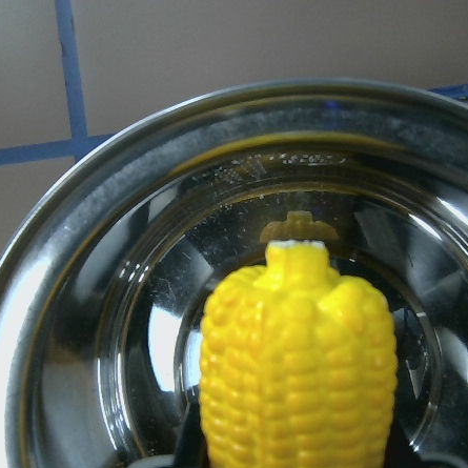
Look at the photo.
The corn lies at roughly 11.3 cm from the camera.
On the wrist cam picture, the corn is away from where the fingers aim, vertically, by 3.7 cm up.
